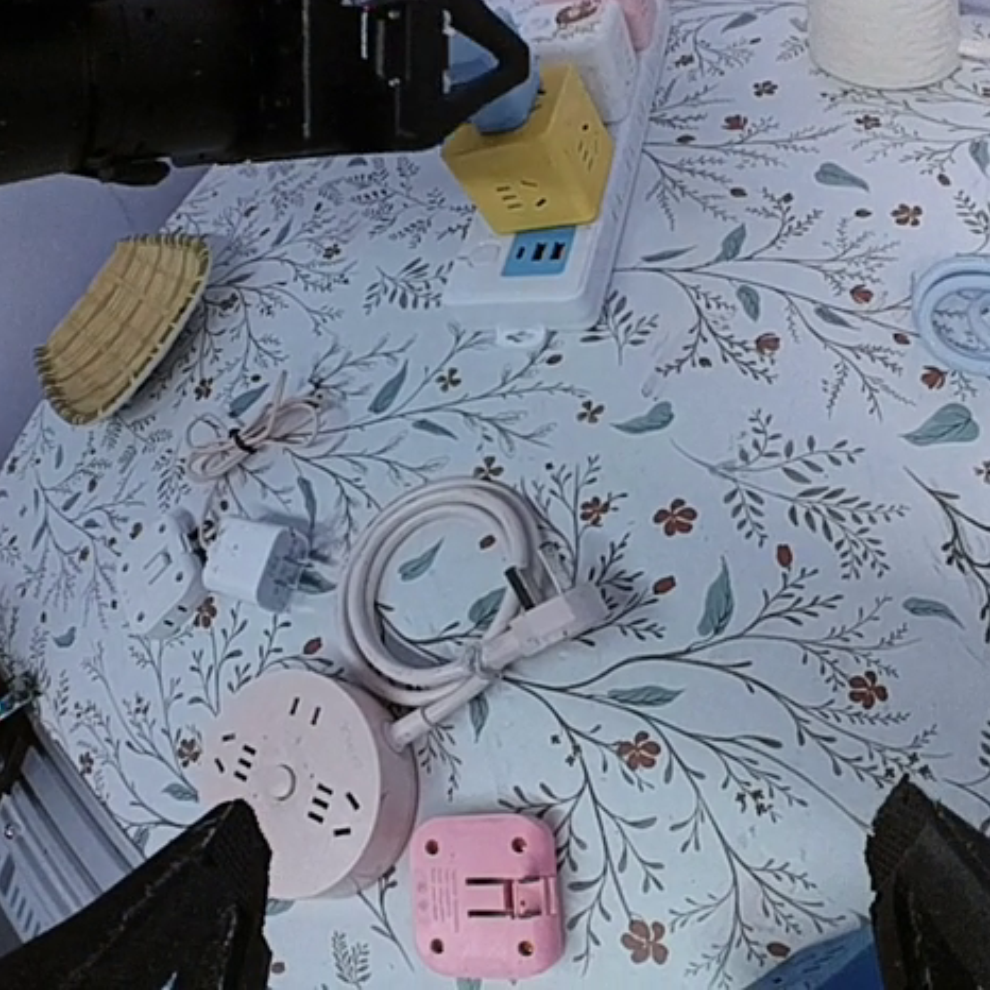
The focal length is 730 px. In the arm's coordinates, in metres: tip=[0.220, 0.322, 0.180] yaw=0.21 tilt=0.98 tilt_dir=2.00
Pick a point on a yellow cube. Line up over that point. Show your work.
Yellow cube: at (536, 177)
Where the gripper would land: (720, 835)
Offset right in the picture ≈ -0.041 m
Offset up in the picture ≈ 0.276 m
Picture right, in the arm's axes = (cos(yaw), sin(yaw)) = (cos(0.21), sin(0.21)) = (0.978, 0.208)
Picture up, in the arm's axes = (-sin(yaw), cos(yaw)) = (-0.208, 0.978)
Move = offset right · picture right + offset up · picture up = -0.041 · (0.978, 0.208) + 0.276 · (-0.208, 0.978) = (-0.098, 0.261) m
Goal = tip + move = (0.220, 0.322) + (-0.098, 0.261) = (0.122, 0.583) m
Distance to move = √((-0.098)² + 0.261²) = 0.279 m
Lined up before the move (within 0.02 m)? 0.279 ≥ 0.02, so no
